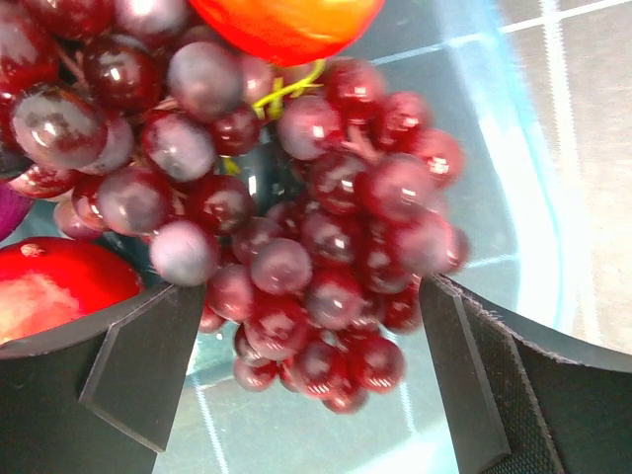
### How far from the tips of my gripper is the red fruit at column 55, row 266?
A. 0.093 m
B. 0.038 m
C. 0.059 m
A. 0.093 m

